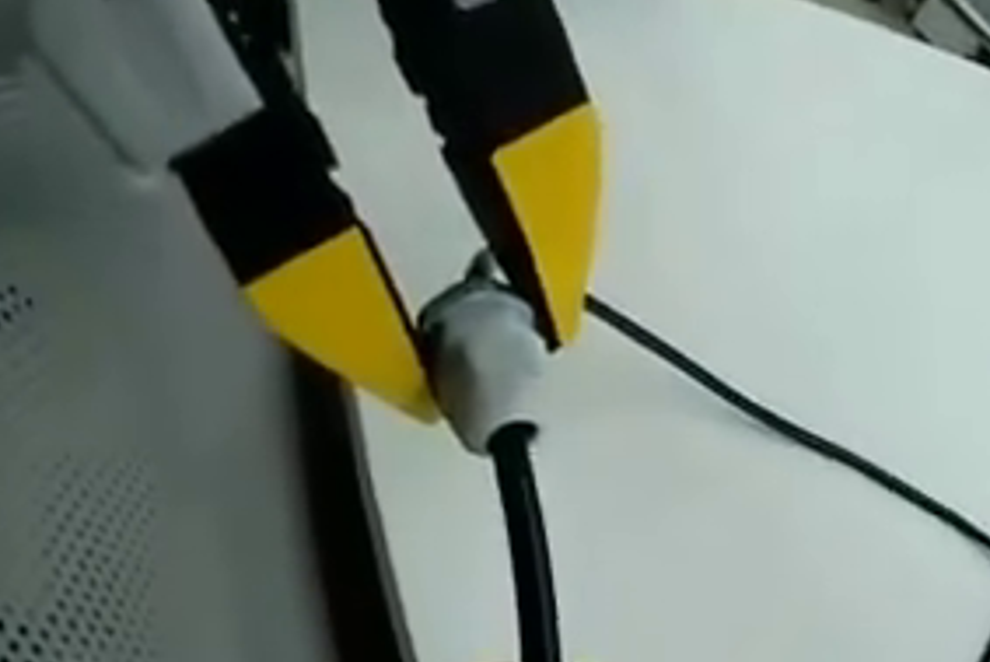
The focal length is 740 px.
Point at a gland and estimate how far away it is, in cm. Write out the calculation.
Location: (477, 352)
Edges: (435, 391), (533, 318)
Size in pixels = sqrt((533 - 435)^2 + (391 - 318)^2) = 122 px
Physical size ≈ 2.1 cm
Distance from the camera = focal length * physical size / size in pixels = 740 * 2.1 / 122 = 12.7 cm
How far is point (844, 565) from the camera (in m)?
0.31
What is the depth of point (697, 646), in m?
0.27
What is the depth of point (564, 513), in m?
0.28
